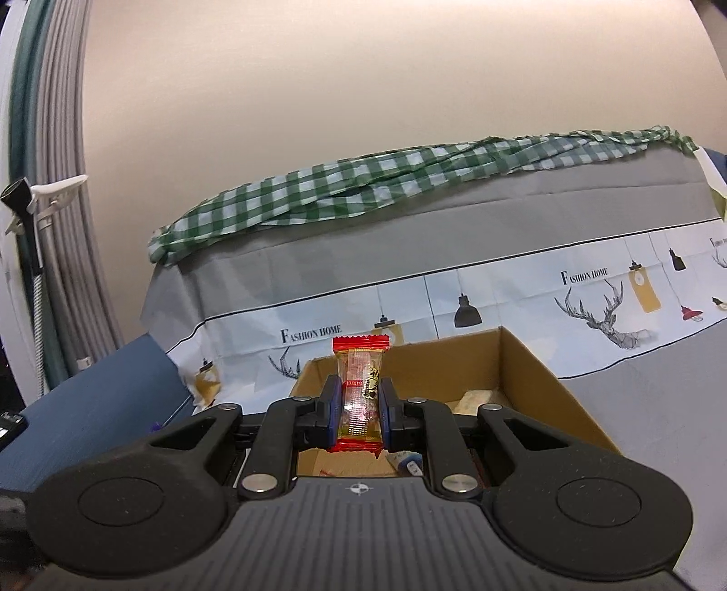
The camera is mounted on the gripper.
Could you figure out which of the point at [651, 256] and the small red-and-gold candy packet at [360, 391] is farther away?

the point at [651, 256]

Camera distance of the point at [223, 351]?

70.0 centimetres

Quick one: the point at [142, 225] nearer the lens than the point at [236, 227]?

no

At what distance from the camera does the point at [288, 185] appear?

71.3 centimetres

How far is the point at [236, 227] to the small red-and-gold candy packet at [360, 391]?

64.9 centimetres

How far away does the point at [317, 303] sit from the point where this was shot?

70.3 centimetres

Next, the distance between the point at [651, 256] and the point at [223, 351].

104.6 centimetres

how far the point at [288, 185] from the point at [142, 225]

55.1 centimetres

